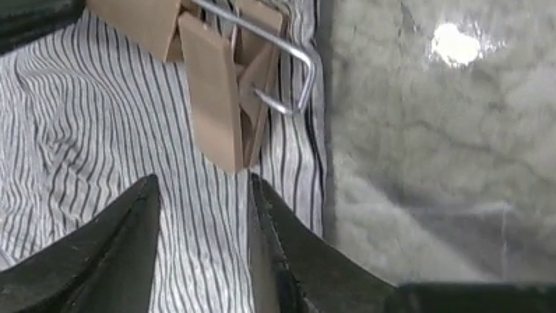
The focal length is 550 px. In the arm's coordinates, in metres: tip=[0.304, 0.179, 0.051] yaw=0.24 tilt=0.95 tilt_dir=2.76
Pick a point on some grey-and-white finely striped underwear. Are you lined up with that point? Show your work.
Grey-and-white finely striped underwear: at (76, 116)
Going straight down, the gripper lands at: (294, 152)
Error right in the image ≈ -0.149 m
Error up in the image ≈ -0.031 m, after correcting for the viewing angle (in raw pixels, the point is above the landing spot)
Image right, in the arm's axes = (cos(yaw), sin(yaw)) = (cos(0.24), sin(0.24)) = (0.971, 0.238)
Image up, in the arm's axes = (-sin(yaw), cos(yaw)) = (-0.238, 0.971)
Move = error right · image right + error up · image up = -0.149 · (0.971, 0.238) + (-0.031) · (-0.238, 0.971) = (-0.137, -0.066) m
Target = tip + move = (0.304, 0.179) + (-0.137, -0.066) = (0.167, 0.113) m
Length of the move = √((-0.137)² + (-0.066)²) = 0.152 m
Lined up (within 0.02 m)? 0.152 ≥ 0.02, so no
